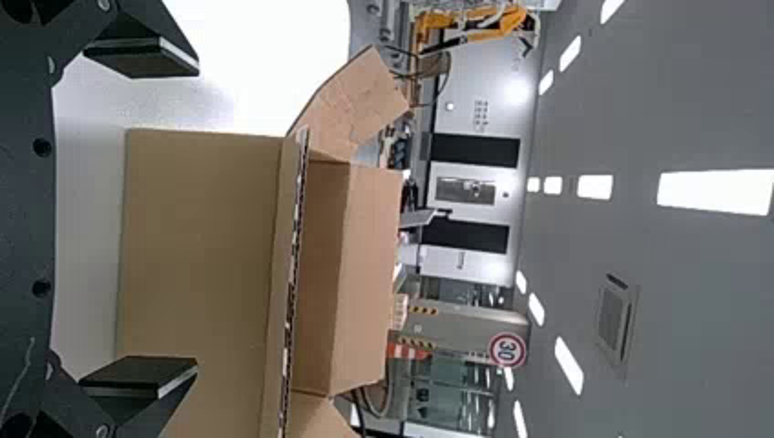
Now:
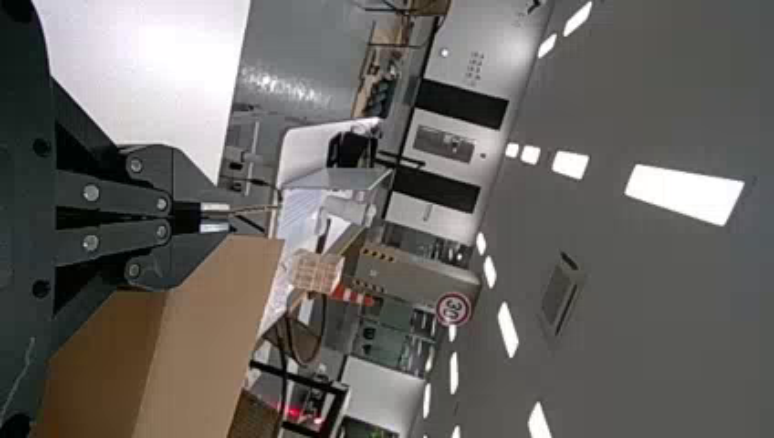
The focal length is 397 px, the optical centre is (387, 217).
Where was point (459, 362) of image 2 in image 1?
[523, 410]
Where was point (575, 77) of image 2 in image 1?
[581, 105]
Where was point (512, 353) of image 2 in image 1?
[578, 389]
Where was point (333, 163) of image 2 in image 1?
hidden
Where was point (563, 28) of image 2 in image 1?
[558, 63]
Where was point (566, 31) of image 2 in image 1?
[562, 66]
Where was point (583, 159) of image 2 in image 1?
[607, 179]
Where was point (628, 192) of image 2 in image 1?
[659, 201]
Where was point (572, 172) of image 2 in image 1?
[598, 194]
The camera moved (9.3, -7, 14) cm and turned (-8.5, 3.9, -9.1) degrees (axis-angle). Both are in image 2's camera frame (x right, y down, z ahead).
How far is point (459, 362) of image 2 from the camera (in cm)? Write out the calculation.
Match in image 1: (523, 410)
Lens distortion: small
Corrected for the turn = (523, 410) rotated by (8.5, -3.9, 9.1) degrees = (461, 354)
Shift in y = 354 − 362 = -8 px, too small to triangulate
Depth ≈ 818.0 cm
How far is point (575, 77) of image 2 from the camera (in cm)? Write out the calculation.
Match in image 1: (581, 105)
Lens distortion: small
Corrected for the turn = (581, 105) rotated by (8.5, -3.9, 9.1) degrees = (577, 75)
Shift in x = 577 − 575 = 2 px, too small to triangulate
Depth ≈ 611.0 cm
